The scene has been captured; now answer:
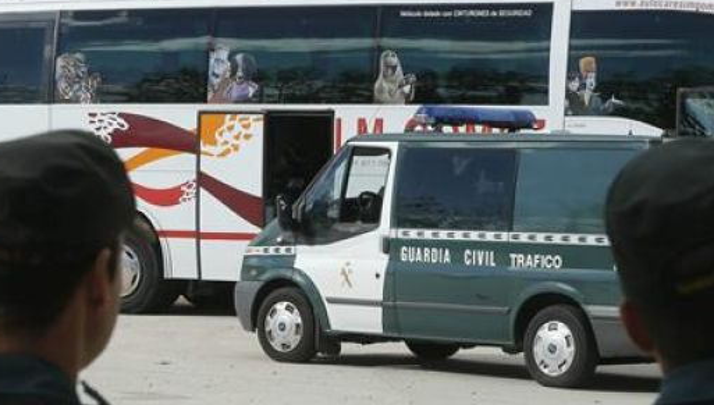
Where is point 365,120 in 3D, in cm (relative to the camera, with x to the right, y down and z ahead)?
(9, -91, 2390)

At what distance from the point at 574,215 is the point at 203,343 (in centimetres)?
512

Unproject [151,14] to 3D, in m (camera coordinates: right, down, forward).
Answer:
(-2.40, -2.19, 25.11)

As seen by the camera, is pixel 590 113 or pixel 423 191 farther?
pixel 590 113

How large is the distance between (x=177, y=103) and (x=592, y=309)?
359 inches

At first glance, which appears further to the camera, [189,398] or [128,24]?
[128,24]

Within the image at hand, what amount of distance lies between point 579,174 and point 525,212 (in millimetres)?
548

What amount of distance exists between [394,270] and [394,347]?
3.21m

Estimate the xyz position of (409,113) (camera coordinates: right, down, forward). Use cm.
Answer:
(58, -98, 2367)

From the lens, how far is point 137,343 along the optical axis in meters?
20.5

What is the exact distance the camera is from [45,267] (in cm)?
244

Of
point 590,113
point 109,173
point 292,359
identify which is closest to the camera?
point 109,173

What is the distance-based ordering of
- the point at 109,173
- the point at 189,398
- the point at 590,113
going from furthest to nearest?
the point at 590,113, the point at 189,398, the point at 109,173

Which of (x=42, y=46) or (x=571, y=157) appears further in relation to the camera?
(x=42, y=46)

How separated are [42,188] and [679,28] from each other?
20.3 m

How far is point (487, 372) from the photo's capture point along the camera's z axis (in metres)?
18.2

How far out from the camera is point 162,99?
81.0ft

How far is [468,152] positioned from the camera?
17.7 meters

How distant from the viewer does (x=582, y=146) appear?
16.9 m

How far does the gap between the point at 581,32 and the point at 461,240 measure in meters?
5.99

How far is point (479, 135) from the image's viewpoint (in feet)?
57.8

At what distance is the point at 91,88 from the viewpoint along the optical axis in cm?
2504

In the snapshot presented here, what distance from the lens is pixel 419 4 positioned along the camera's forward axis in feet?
78.4
